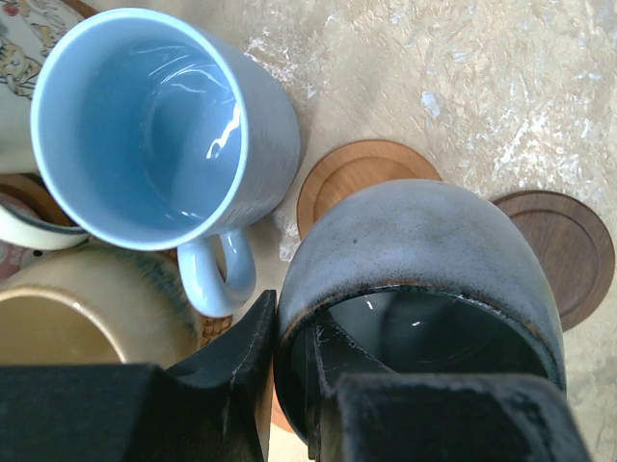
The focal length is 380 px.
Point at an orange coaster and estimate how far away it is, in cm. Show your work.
Pixel: (362, 164)
Endpoints: (298, 202), (416, 152)
Apparent span = √((416 - 298)² + (202 - 152)²) = 128 px
Actual span ≈ 7.5 cm
Distance from the camera = focal length · actual span / apparent span = 380 · 7.5 / 128 = 22.3 cm
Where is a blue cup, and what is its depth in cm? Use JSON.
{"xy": [166, 137], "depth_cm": 22.3}
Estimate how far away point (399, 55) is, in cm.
21.2
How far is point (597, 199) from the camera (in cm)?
21.3
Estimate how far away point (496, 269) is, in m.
0.097
